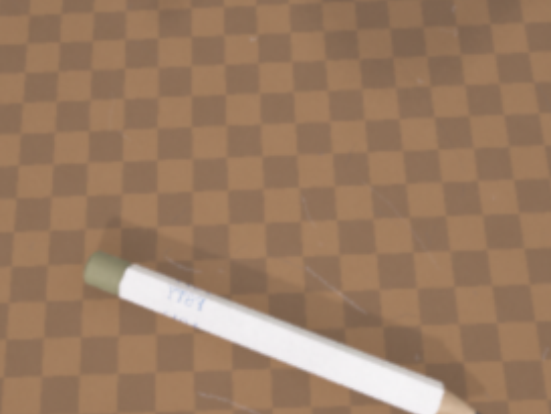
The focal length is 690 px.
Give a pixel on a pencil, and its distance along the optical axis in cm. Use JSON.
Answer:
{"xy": [277, 338], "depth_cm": 18.4}

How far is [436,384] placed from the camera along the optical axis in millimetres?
183

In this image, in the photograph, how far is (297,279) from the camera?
19.9 centimetres

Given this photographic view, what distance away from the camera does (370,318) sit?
0.643ft

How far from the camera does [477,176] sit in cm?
21.1

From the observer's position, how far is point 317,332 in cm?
19.4

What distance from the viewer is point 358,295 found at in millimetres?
198

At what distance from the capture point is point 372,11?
22.9cm
